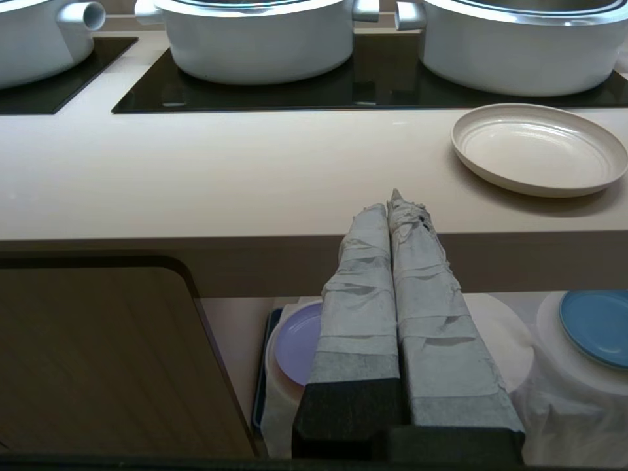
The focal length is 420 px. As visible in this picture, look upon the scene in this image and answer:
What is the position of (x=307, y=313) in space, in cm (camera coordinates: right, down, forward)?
(-1.1, 15.1, 82.0)

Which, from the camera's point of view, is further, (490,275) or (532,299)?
(532,299)

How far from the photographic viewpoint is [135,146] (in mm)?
551

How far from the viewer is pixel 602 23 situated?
511 millimetres

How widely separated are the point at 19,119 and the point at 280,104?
14.22 inches

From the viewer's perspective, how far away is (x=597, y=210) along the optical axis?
0.403 metres

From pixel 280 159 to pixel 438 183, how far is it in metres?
0.187

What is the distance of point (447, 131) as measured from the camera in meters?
0.537

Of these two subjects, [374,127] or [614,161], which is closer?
[614,161]

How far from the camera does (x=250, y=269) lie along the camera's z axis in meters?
0.439

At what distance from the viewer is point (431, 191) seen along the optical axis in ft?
1.453

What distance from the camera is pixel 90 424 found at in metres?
0.672

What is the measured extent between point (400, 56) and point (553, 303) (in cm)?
56.3

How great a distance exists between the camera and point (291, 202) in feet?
1.457

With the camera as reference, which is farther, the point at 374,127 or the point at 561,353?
the point at 561,353

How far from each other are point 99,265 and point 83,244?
0.084 feet

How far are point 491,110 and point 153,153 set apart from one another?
1.418ft

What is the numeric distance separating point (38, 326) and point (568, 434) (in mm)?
815

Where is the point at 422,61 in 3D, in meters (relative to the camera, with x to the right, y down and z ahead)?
(0.180, -0.288, 0.679)

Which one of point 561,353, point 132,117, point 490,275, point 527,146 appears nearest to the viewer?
point 490,275

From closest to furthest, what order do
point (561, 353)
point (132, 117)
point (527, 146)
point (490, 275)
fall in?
1. point (490, 275)
2. point (527, 146)
3. point (132, 117)
4. point (561, 353)

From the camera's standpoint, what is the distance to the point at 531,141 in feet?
1.658

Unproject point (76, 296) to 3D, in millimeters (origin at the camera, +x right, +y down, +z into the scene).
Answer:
(-247, 64, 465)
